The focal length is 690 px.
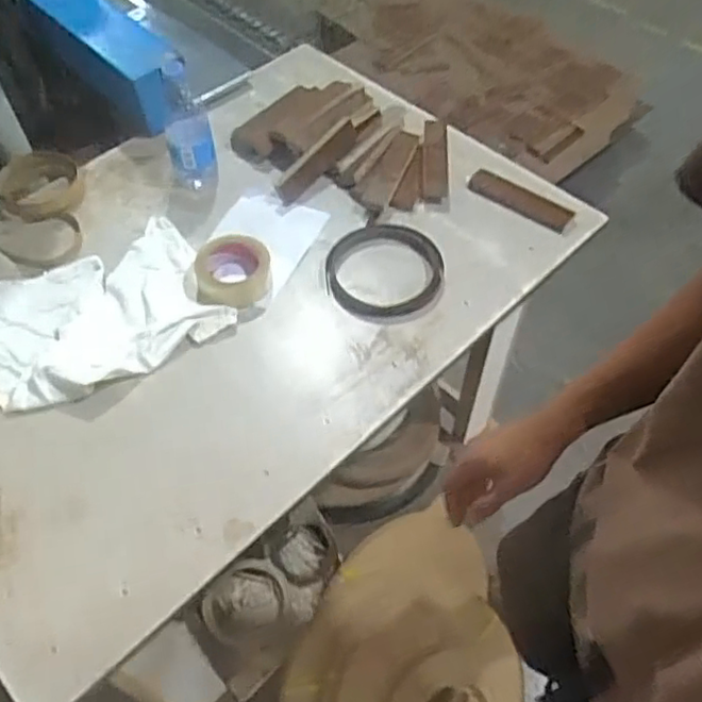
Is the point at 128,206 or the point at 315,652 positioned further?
the point at 315,652

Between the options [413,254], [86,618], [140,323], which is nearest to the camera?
[86,618]

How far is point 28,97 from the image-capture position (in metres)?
1.491

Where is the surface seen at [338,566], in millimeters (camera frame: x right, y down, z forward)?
(-25, 431, 1377)

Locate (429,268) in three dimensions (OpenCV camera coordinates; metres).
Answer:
(0.116, -0.123, 1.022)

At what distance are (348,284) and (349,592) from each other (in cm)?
60.8

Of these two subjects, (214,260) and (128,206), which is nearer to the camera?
(214,260)

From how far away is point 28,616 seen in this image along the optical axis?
0.734 metres

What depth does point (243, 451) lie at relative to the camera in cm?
84.0

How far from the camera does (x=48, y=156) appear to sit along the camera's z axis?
1.152 meters

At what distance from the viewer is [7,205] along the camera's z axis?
1.059 metres

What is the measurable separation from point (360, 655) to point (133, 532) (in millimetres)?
659

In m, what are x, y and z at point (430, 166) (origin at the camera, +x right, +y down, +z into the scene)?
(0.131, -0.306, 1.138)

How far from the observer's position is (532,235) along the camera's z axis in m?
1.054

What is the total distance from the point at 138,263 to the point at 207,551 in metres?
0.451

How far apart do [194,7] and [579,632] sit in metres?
1.280

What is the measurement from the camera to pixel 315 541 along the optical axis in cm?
137.0

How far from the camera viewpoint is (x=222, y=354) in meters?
0.925

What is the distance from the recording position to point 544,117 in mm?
2241

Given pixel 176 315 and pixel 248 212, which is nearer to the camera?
pixel 176 315

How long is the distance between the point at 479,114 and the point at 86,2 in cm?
141.6

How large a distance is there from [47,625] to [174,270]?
506mm

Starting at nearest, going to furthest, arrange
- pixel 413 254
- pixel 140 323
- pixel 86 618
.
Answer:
pixel 86 618
pixel 140 323
pixel 413 254
